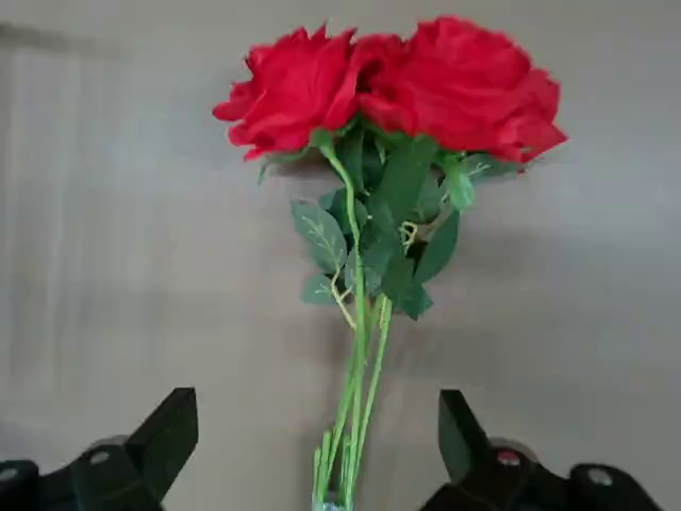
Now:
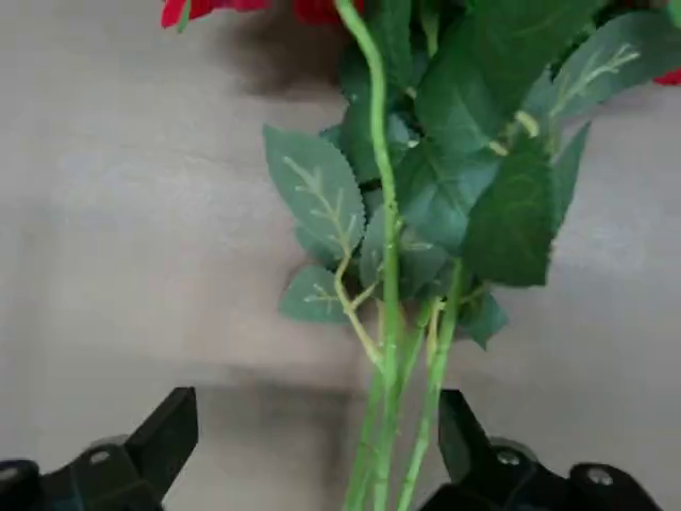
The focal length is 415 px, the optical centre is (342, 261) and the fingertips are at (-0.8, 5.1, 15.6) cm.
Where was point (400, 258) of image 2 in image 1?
[364, 273]
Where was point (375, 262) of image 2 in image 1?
[352, 275]
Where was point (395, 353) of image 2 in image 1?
[363, 324]
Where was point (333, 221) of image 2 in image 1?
[330, 251]
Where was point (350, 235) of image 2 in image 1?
[339, 259]
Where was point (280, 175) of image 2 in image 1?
[300, 224]
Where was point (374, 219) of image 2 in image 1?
[351, 253]
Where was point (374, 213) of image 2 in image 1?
[351, 249]
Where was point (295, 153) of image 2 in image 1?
[308, 215]
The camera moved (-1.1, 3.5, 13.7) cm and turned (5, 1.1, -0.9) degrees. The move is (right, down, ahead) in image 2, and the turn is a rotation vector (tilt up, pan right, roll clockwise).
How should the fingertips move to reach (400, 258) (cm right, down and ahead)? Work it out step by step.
Match in image 1: (364, 273)
Lens distortion: small
With the camera's turn undone = (364, 273) rotated by (-5, -1.1, 0.9) degrees = (356, 310)
Shift in y = 310 - 258 = 52 px
Pixels from centre = 310 - 261 = 49 px
Depth = (focal length × move down - pixels from centre × move ahead) / shift = (415 × 3.5 - 49 × 13.7) / 52 = (1452.5 - 671.3) / 52 = 781.2 / 52 = 15.0 cm
Right of the camera = (x - centre x) × depth / focal length = (400 - 342) × 15.0 / 415 = 2.1 cm
Down from the camera = (y - centre y) × depth / focal length = (258 - 261) × 15.0 / 415 = -0.1 cm
From the fingertips = (right, down, depth) - fingertips = (2.1, -0.1, 15.0) - (-0.8, 5.1, 15.6) = (2.9, -5.2, -0.6) cm
Between the fingers? no
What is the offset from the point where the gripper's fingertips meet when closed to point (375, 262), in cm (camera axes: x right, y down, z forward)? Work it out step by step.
Match in image 1: (352, 275)
Lens distortion: small
With the camera's turn undone = (352, 275) rotated by (-5, -1.1, 0.9) degrees = (344, 312)
Shift in y = 312 - 262 = 50 px
Pixels from centre = 312 - 261 = 51 px
Depth = (focal length × move down - pixels from centre × move ahead) / shift = (415 × 3.5 - 51 × 13.7) / 50 = (1452.5 - 698.7) / 50 = 753.8 / 50 = 15.1 cm
Right of the camera = (x - centre x) × depth / focal length = (375 - 342) × 15.1 / 415 = 1.2 cm
Down from the camera = (y - centre y) × depth / focal length = (262 - 261) × 15.1 / 415 = 0.0 cm
From the fingertips = (right, down, depth) - fingertips = (1.2, 0.0, 15.1) - (-0.8, 5.1, 15.6) = (2.0, -5.1, -0.5) cm
Between the fingers? no
